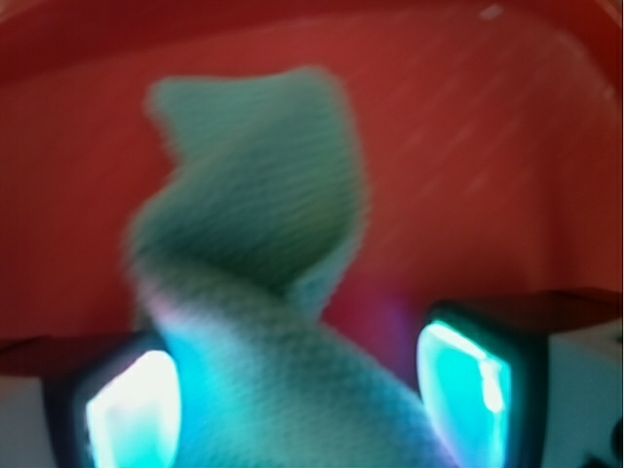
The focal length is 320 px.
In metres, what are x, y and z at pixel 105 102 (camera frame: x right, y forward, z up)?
(-0.055, 0.089, 0.039)

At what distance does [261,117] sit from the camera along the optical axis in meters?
0.085

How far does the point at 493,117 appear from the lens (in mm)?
88

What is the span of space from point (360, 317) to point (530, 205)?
58 millimetres

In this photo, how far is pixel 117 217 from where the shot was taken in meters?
0.088

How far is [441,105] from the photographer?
88mm

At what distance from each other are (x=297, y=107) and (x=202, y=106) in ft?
0.087

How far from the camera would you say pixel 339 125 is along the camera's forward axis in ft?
0.287

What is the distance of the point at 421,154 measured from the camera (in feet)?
0.287

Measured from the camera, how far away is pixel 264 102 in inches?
3.39

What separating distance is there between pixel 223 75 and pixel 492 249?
0.296 ft

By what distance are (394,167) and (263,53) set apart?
0.161ft

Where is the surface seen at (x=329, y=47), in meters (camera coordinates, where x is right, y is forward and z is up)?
(0.009, 0.089, 0.054)

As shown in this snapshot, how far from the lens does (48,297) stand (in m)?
0.087

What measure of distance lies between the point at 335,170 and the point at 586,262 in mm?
79

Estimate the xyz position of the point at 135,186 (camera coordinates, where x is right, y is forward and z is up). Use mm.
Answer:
(-45, 88, 14)

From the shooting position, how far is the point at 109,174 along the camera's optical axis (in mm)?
88

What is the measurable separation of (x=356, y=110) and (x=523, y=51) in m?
0.055
